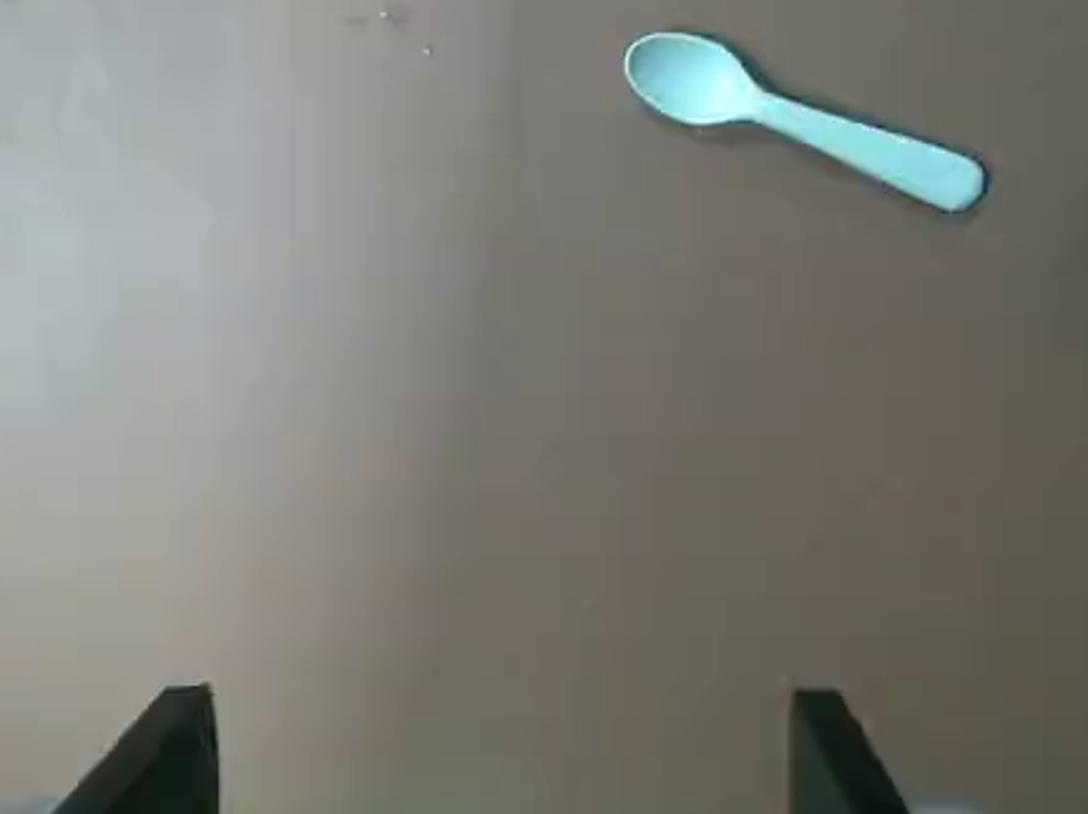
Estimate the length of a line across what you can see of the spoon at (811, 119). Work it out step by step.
Physical span ≈ 15.7 cm
Edges: (627, 58), (984, 177)
Apparent span = √((984 − 627)² + (177 − 58)²) = 376 px
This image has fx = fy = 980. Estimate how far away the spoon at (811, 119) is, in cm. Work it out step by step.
Depth = focal length × physical span / apparent span = 980 × 15.7 / 376 = 40.9 cm
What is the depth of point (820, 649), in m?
0.483
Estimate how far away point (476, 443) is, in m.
0.457
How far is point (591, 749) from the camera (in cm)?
50.8
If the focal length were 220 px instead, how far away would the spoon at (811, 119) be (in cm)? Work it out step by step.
Depth = focal length × physical span / apparent span = 220 × 15.7 / 376 = 9.2 cm
